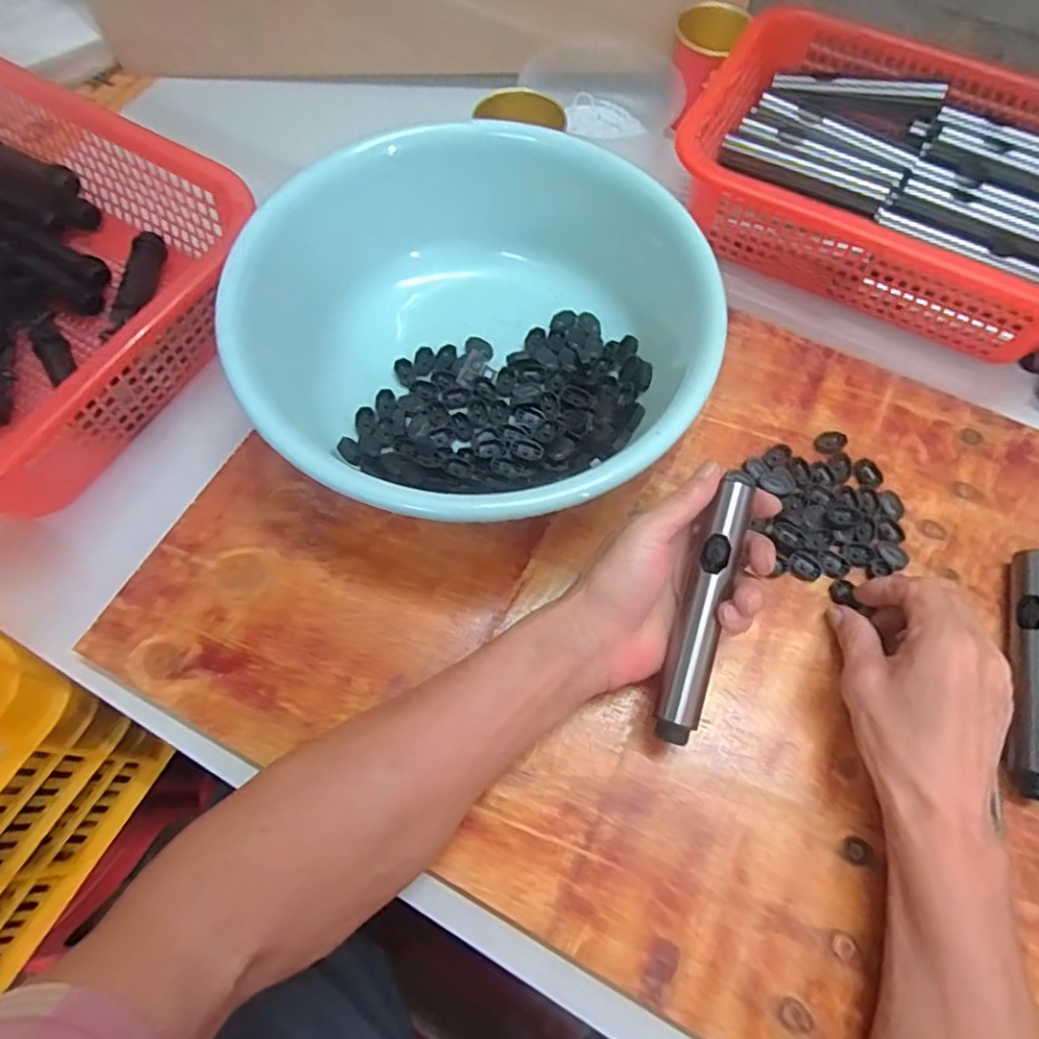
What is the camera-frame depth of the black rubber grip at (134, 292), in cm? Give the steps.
Edges: (144, 231), (107, 339)
Actual size parallel to the image plane ≈ 9.3 cm
Size in pixels = √((144 - 107)² + (339 - 231)²) = 114 px
Focal length ≈ 650 px
Distance = focal length · actual size / size in pixels = 650 · 9.3 / 114 = 53.0 cm
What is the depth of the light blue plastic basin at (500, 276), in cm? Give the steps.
Edges: (215, 321), (727, 321)
Actual size parallel to the image plane ≈ 34.1 cm
Size in pixels = 727 - 215 = 512 px
Distance = focal length · actual size / size in pixels = 650 · 34.1 / 512 = 43.3 cm
